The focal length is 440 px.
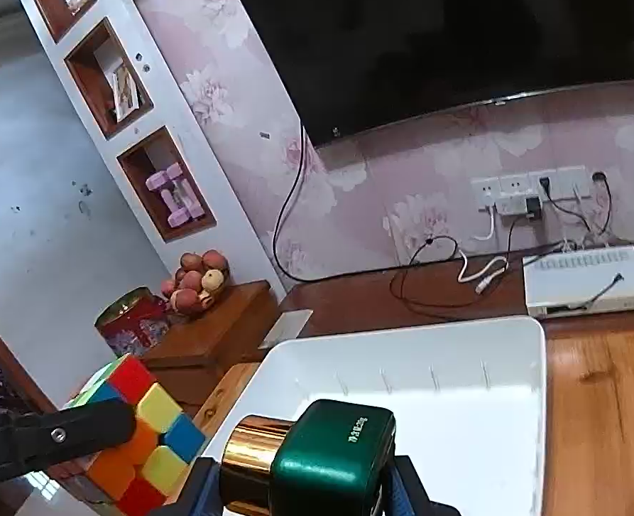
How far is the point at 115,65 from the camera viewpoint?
1373 millimetres

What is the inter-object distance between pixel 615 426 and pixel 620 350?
10.9 centimetres

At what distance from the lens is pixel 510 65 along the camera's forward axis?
913 millimetres

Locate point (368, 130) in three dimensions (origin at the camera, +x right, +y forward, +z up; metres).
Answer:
(0.137, 1.157, 0.351)

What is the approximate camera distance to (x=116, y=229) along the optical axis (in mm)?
2604

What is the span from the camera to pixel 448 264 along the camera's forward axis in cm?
128.5

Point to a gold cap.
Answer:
(251,466)

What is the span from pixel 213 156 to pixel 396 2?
0.73 meters

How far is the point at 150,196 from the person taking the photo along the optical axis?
60.47 inches

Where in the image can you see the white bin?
(539, 420)

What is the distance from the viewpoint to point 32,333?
201.4 cm

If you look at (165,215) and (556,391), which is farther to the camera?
(165,215)

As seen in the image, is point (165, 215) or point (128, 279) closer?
point (165, 215)

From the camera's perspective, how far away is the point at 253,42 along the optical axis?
118.7 cm

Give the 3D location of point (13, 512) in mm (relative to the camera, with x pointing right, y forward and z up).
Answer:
(-1623, 1602, -1233)

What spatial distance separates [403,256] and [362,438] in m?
1.31

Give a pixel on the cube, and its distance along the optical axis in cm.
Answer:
(144,441), 15.4 cm

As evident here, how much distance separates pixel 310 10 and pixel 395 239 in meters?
0.73

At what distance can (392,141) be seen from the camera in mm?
1200

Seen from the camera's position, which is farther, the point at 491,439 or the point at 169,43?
the point at 169,43
